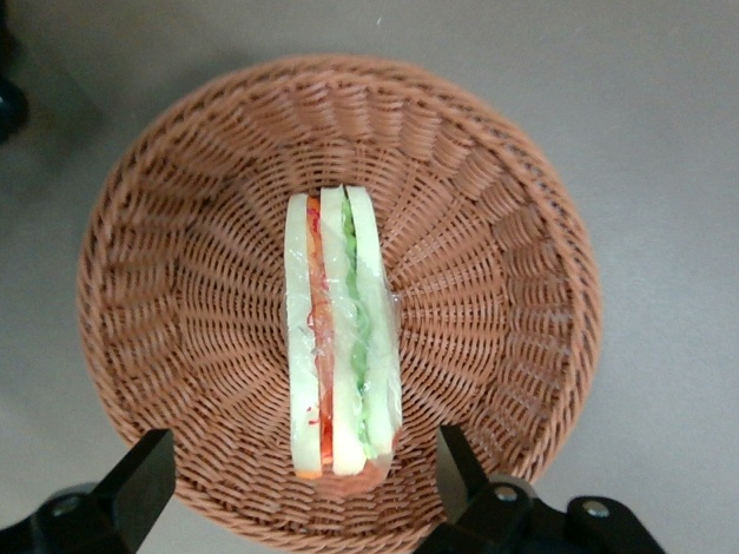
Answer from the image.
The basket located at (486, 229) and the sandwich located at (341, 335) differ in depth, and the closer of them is the sandwich.
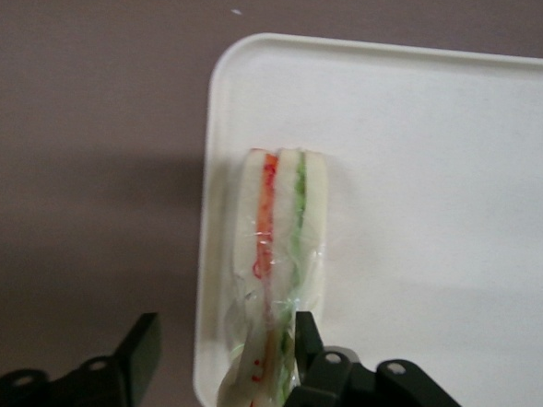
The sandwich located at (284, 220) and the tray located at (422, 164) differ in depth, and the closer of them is the sandwich.
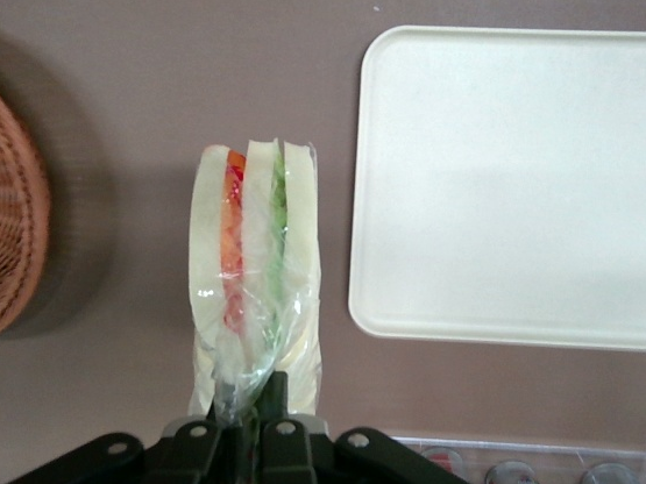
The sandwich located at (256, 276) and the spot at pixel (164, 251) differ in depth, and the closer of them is the sandwich located at (256, 276).
